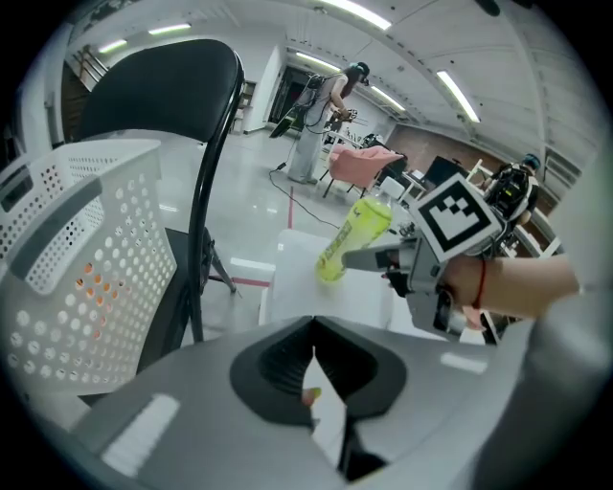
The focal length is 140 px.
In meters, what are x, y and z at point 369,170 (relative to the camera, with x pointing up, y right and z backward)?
(0.848, 0.661, -1.478)

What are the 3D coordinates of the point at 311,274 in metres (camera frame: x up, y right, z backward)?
(-0.061, 0.001, -0.294)

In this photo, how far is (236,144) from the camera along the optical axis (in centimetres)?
204.7

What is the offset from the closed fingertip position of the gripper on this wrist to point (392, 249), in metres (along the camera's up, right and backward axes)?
(0.048, 0.084, -0.041)

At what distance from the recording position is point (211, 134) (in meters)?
0.134

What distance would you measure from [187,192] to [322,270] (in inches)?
49.60

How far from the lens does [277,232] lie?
3.207 ft

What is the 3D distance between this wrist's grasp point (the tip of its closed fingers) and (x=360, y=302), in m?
0.219

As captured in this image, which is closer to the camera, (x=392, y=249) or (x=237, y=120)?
(x=392, y=249)

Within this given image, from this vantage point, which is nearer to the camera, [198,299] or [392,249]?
[392,249]

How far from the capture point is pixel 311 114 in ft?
3.964

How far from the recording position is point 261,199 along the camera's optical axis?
1.175 meters

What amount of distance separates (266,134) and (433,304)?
4.926 meters

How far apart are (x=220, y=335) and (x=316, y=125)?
188.4 centimetres

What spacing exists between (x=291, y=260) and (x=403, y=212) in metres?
3.496

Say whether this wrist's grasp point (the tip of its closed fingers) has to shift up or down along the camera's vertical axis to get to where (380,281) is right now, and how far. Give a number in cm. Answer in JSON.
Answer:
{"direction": "down", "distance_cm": 4.7}

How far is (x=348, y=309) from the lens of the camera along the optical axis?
0.268 metres

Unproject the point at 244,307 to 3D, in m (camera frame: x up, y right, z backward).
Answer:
(-0.278, -0.293, -0.573)

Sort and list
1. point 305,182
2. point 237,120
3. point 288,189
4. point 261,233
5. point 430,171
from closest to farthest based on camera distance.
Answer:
1. point 261,233
2. point 288,189
3. point 305,182
4. point 237,120
5. point 430,171

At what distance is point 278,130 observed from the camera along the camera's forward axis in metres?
1.279

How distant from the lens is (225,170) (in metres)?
1.312

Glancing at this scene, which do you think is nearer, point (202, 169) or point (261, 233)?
point (202, 169)

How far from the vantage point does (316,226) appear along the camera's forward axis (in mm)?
1196

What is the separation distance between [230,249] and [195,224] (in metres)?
0.652

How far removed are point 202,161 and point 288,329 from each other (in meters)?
0.217

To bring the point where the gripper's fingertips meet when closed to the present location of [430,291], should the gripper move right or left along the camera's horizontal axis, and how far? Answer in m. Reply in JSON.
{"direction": "right", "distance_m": 0.102}

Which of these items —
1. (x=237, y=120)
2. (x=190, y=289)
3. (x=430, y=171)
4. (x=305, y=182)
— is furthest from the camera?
(x=430, y=171)
